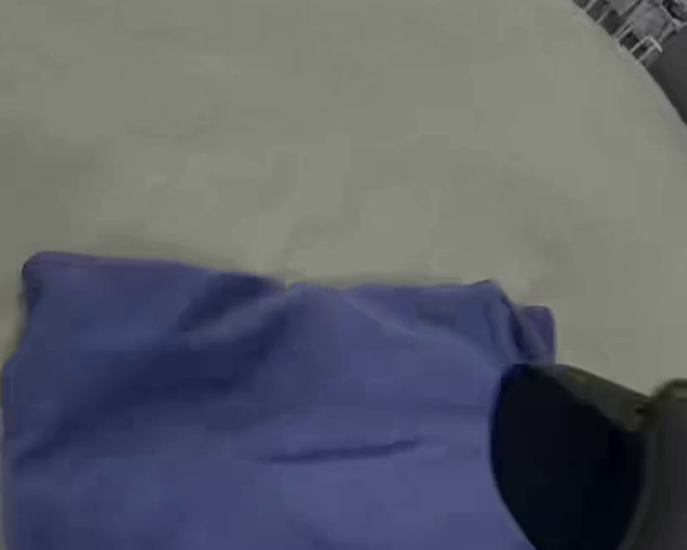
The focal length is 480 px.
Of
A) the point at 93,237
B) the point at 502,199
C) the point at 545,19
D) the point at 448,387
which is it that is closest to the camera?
the point at 93,237

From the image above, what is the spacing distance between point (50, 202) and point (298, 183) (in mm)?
136

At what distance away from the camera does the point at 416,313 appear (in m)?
0.281

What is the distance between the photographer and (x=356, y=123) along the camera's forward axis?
324mm

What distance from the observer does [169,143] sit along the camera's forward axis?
0.751 ft

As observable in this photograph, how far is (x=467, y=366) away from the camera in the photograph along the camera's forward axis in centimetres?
27.9

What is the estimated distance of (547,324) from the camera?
34.3 centimetres

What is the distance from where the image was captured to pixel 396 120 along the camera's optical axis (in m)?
0.353

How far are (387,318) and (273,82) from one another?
0.549 feet

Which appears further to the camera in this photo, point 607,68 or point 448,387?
point 607,68

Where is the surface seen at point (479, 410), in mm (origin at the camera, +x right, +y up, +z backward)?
(79, -80, -271)

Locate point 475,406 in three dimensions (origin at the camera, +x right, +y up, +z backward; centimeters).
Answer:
(7.6, -7.7, -27.1)

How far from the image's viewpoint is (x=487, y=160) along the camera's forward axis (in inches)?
16.02

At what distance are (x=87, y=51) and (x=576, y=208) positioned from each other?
1.534 ft

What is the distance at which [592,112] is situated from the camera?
0.700 m

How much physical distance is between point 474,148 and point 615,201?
11.02 inches

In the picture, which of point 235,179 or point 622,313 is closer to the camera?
point 235,179
